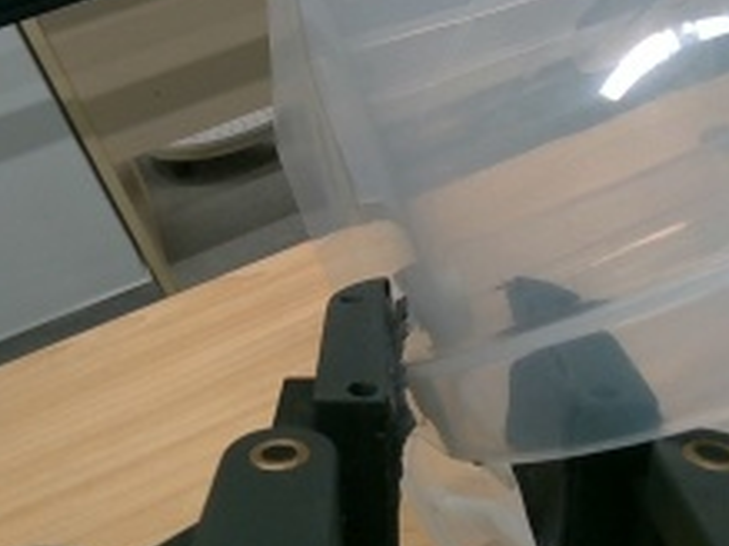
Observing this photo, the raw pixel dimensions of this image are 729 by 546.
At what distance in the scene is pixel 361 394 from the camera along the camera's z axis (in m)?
0.084

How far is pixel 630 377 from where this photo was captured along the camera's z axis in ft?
0.252

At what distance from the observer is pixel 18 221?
133.4 centimetres

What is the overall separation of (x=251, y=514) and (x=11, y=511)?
365 mm

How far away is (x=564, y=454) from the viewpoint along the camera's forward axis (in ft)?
0.260

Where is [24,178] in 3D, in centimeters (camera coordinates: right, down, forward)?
(-60.8, -16.9, 130.3)

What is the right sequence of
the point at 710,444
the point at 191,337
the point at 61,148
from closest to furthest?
the point at 710,444 < the point at 191,337 < the point at 61,148

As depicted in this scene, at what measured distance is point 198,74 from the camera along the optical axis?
1358mm

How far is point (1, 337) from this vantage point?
4.695 ft

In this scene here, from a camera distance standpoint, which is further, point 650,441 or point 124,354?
point 124,354

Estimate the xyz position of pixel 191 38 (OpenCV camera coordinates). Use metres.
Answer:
(-0.313, -0.425, 1.324)

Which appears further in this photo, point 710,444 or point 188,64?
point 188,64

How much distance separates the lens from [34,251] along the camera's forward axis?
1.373 m

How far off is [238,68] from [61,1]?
481mm

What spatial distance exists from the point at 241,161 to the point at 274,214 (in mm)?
329

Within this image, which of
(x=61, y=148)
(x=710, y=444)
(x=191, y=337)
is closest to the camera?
(x=710, y=444)

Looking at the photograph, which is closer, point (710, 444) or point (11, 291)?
point (710, 444)

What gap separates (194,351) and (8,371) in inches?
5.13

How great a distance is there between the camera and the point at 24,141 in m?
1.274

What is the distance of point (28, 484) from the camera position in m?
0.382

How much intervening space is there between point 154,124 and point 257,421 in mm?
1107

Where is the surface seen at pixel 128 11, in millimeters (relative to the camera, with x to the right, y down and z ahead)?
(-409, -452, 1266)

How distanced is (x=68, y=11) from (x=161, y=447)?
3.544ft
